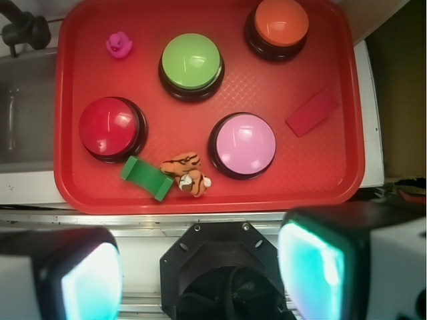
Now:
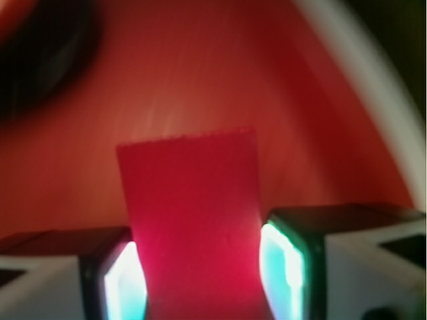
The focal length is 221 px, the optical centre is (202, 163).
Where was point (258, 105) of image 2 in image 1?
[331, 89]
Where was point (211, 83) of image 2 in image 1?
[321, 79]
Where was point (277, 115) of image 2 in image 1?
[335, 93]
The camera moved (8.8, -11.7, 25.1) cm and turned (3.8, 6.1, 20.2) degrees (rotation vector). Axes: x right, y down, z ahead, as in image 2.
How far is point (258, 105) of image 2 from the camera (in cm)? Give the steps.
Same point in image 1: (331, 89)
Lens distortion: too large to triangulate
Estimated depth ≈ 8.4 cm
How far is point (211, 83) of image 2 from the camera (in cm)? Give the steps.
Same point in image 1: (321, 79)
Lens distortion: too large to triangulate
Estimated depth ≈ 8.3 cm
